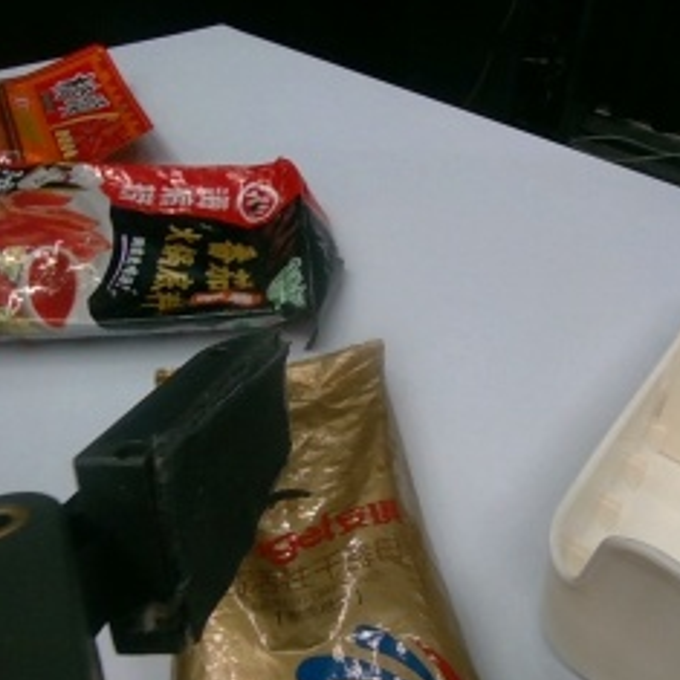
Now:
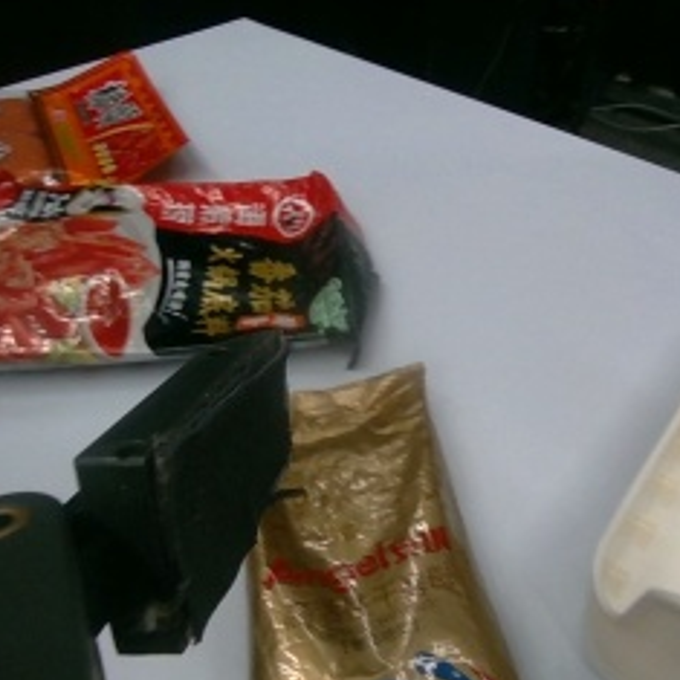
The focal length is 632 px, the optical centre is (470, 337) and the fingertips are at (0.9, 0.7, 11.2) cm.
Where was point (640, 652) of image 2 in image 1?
[598, 619]
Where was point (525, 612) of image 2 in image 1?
[480, 592]
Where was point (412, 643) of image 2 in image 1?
[352, 616]
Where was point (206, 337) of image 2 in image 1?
[157, 311]
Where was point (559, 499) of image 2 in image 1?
[520, 479]
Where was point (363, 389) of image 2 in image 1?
[318, 366]
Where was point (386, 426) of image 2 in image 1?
[340, 401]
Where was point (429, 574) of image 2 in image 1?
[376, 545]
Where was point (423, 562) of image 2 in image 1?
[371, 534]
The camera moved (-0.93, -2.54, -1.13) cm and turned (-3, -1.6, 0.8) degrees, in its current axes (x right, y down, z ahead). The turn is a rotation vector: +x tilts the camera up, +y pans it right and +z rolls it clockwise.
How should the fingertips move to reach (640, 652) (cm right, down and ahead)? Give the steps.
Match in image 1: (598, 619)
Lens distortion: small
Without the rotation = (598, 619) rotated by (3, 1.6, -0.8) degrees = (617, 580)
Shift in y = 580 - 652 = -72 px
Pixels from centre = 580 - 337 = 243 px
Depth = (focal length * move down - pixels from centre * move ahead) / shift = (632 * (-2.54) - 243 * (-1.13)) / (-72) = (-1605.28 - (-274.59)) / (-72) = -1330.69 / (-72) = 18.5 cm
Right of the camera: about 5.1 cm
Down from the camera: about 9.3 cm
Offset = (right, down, depth) - fingertips = (5.1, 9.3, 18.5) - (0.9, 0.7, 11.2) = (4.2, 8.6, 7.3) cm
Between the fingers? no
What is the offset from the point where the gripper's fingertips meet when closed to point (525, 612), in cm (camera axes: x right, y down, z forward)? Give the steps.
Match in image 1: (480, 592)
Lens distortion: small
Without the rotation = (480, 592) rotated by (3, 1.6, -0.8) degrees = (501, 554)
Shift in y = 554 - 612 = -58 px
Pixels from centre = 554 - 337 = 217 px
Depth = (focal length * move down - pixels from centre * move ahead) / shift = (632 * (-2.54) - 217 * (-1.13)) / (-58) = (-1605.28 - (-245.21)) / (-58) = -1360.07 / (-58) = 23.4 cm
Right of the camera = (x - centre x) * depth / focal length = (525 - 470) * 23.4 / 632 = 2.0 cm
Down from the camera = (y - centre y) * depth / focal length = (612 - 337) * 23.4 / 632 = 10.2 cm
Offset = (right, down, depth) - fingertips = (2.0, 10.2, 23.4) - (0.9, 0.7, 11.2) = (1.1, 9.5, 12.2) cm
Between the fingers? no
